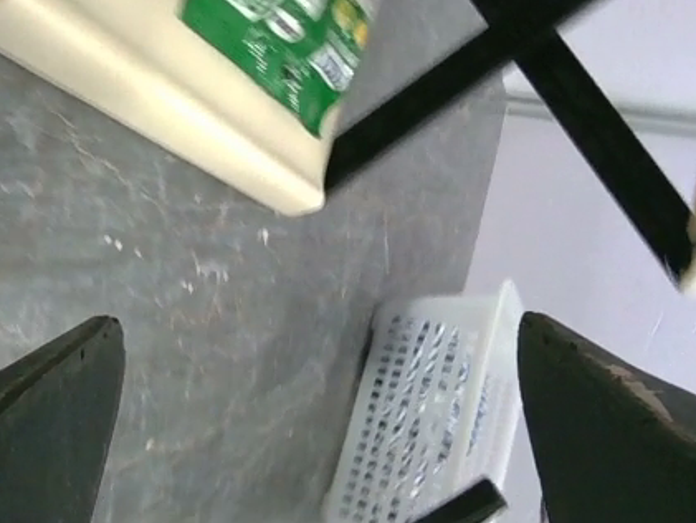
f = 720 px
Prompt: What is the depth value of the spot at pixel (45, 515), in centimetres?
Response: I'd say 10.6 centimetres.

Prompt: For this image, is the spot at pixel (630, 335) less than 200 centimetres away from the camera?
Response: yep

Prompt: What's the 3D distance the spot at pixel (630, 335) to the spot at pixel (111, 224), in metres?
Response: Roughly 0.775 metres.

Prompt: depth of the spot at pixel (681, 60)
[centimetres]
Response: 82.7 centimetres, roughly.

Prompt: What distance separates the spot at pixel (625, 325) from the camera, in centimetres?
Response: The depth is 90.7 centimetres.

